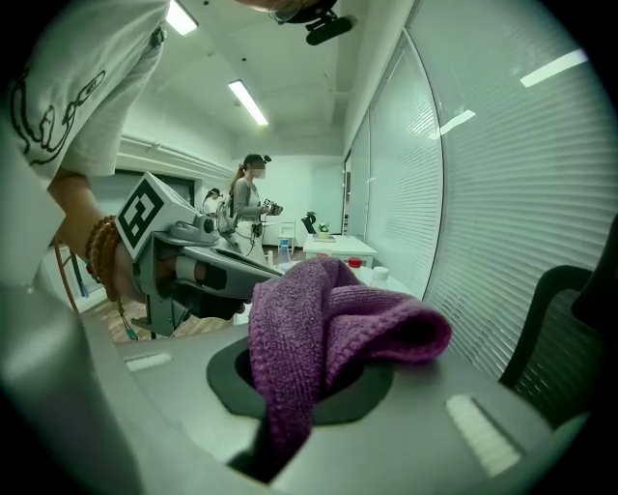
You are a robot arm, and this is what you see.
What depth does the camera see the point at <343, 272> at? 4.1 inches
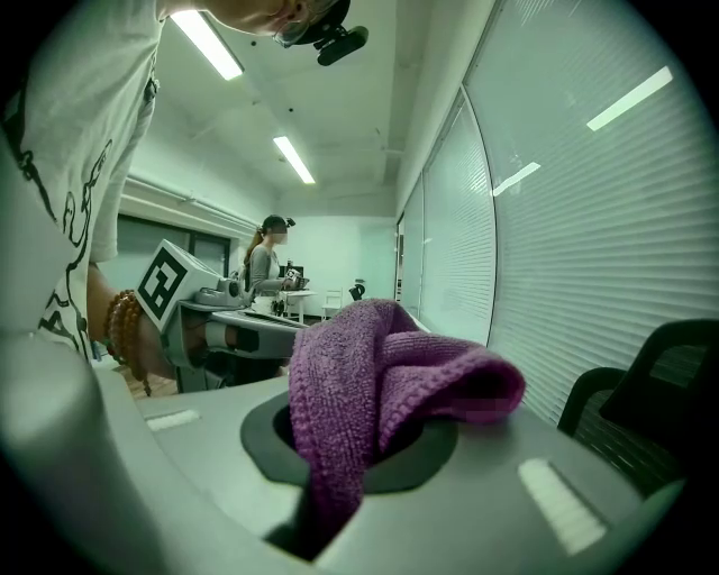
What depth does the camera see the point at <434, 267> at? 59.1 inches
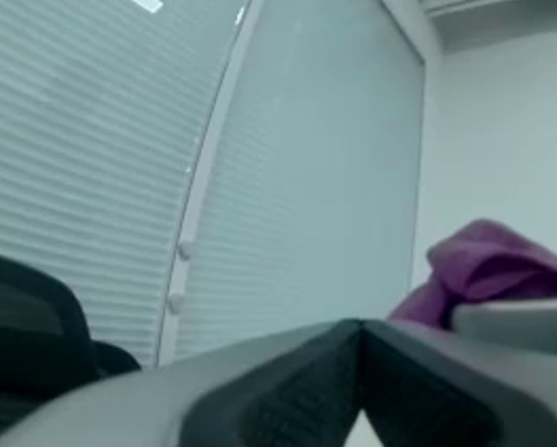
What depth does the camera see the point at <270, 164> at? 33.7 inches
